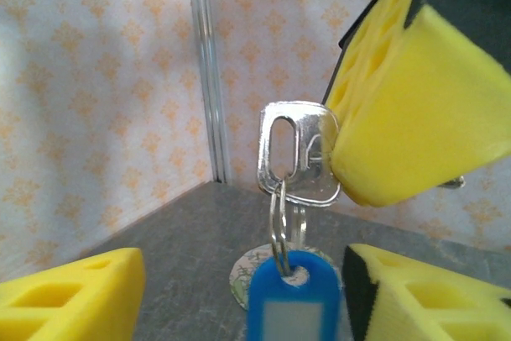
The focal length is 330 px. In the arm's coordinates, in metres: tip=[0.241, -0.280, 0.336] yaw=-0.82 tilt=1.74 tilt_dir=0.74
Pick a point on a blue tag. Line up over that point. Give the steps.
Blue tag: at (286, 312)
Spot straight below the gripper: below the image
Error right in the image ≈ 0.011 m
Error up in the image ≈ -0.019 m (measured in the arm's xy plane; from this camera angle, the point appears above the landing spot)
Image right, in the arm's axes = (cos(yaw), sin(yaw)) = (cos(-0.82), sin(-0.82)) = (0.682, -0.731)
Image up, in the arm's axes = (-sin(yaw), cos(yaw)) = (0.731, 0.682)
Move = error right × image right + error up × image up = 0.011 × (0.682, -0.731) + (-0.019) × (0.731, 0.682) = (-0.006, -0.021) m
Target = tip + move = (0.241, -0.280) + (-0.006, -0.021) = (0.235, -0.301) m
Distance to move = √((-0.006)² + (-0.021)²) = 0.022 m
Lined up before moving (within 0.02 m)? 0.022 ≥ 0.02, so no
